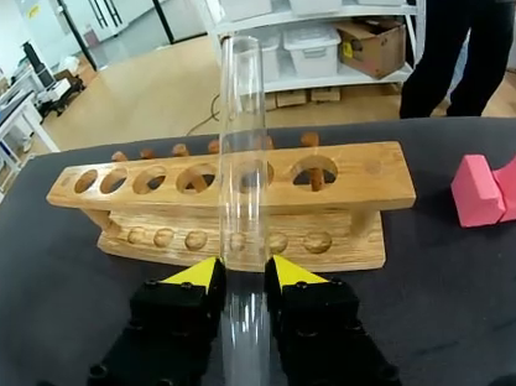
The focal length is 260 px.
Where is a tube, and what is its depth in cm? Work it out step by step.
Position in the image: (245, 178)
Endpoints: (220, 237), (266, 237)
Apparent size = 266 - 220 = 46 px
Physical size ≈ 1.8 cm
Depth = focal length * physical size / apparent size = 260 * 1.8 / 46 = 10.2 cm
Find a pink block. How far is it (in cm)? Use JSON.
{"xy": [475, 191], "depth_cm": 13.3}
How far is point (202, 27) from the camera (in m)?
3.019
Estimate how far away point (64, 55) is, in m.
3.247
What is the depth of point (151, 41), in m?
3.243
